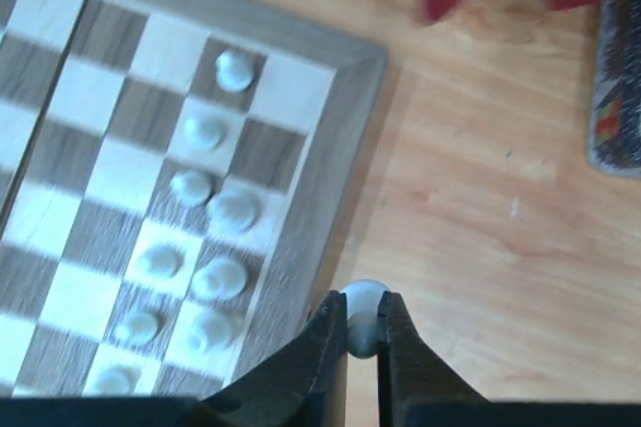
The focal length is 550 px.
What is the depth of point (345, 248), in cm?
28.4
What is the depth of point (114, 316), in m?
0.251
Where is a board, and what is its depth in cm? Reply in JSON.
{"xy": [0, 283], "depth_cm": 24.7}
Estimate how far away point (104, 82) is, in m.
0.253
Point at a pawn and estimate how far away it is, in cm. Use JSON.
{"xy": [234, 73], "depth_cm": 25.2}
